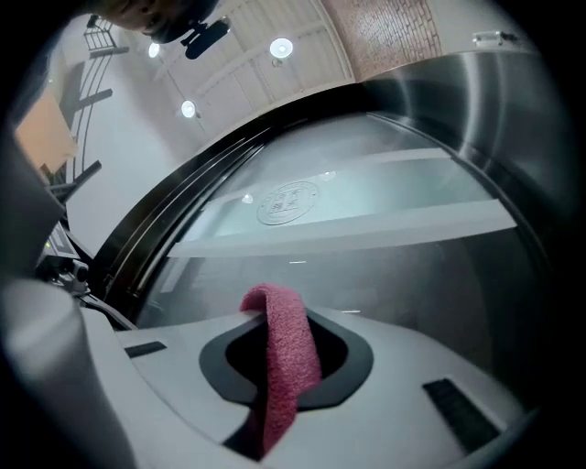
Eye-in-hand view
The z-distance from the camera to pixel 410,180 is 15.2 centimetres.
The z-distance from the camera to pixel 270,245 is 17.5 centimetres.
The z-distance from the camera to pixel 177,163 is 337.3 centimetres.
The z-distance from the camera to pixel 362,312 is 9.6 centimetres.
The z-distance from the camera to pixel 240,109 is 304.9 centimetres.
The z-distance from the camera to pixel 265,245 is 18.0 centimetres.
